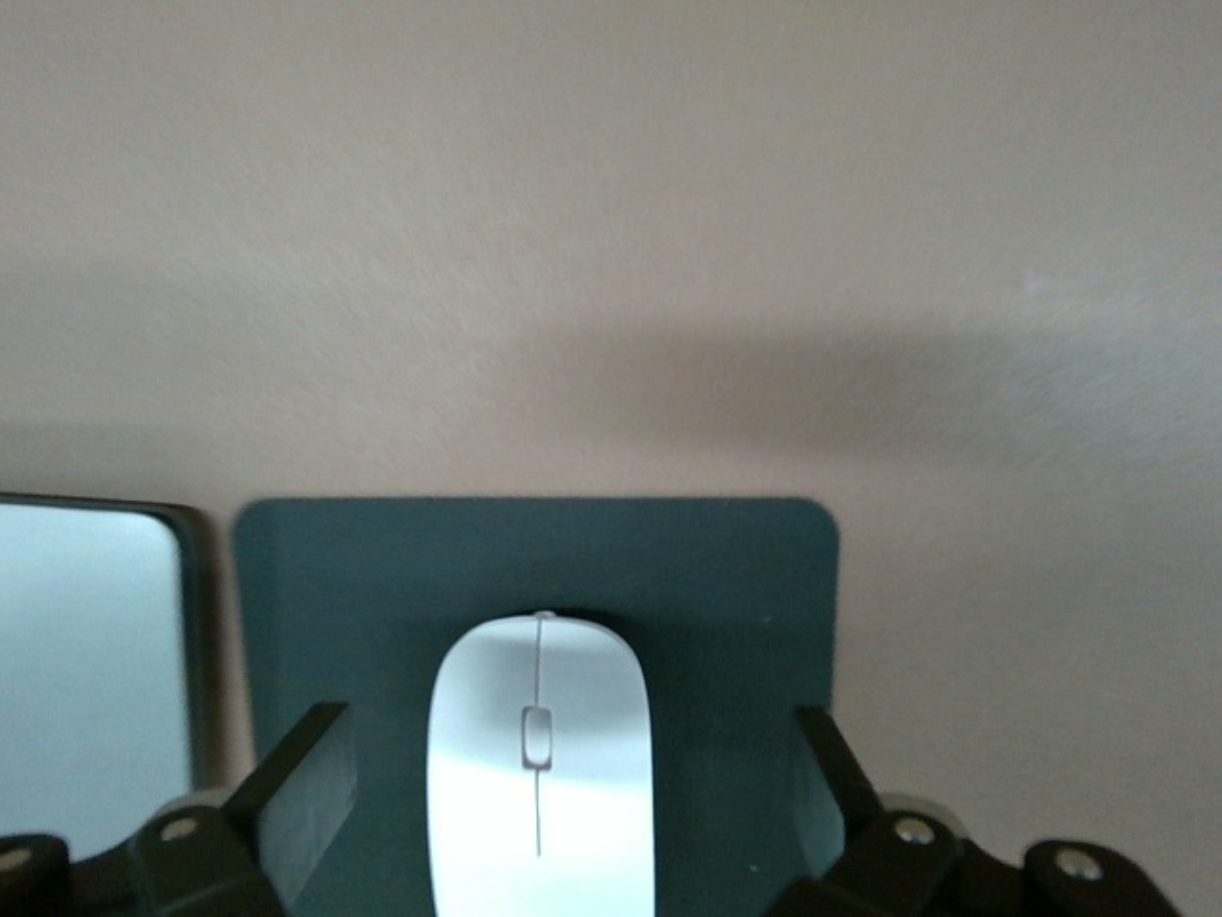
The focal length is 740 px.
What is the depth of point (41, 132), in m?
0.183
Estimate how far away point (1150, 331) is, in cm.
18.0
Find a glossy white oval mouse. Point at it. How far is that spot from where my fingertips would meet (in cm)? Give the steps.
Where the fingertips would meet: at (570, 746), depth: about 16.4 cm
Glossy white oval mouse: at (537, 759), depth: about 18.4 cm
Forward = object depth - fingertip depth = 18.4 - 16.4 = 2.0 cm
Right of the fingertips: about -1.0 cm
Down from the fingertips: about 1.1 cm
Straight-line distance = sqrt(forward^2 + right^2 + down^2) = sqrt(2.0^2 + (-1.0)^2 + 1.1^2) = 2.5 cm
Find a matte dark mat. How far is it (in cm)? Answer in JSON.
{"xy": [688, 593], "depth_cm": 19.5}
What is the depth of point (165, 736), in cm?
19.6
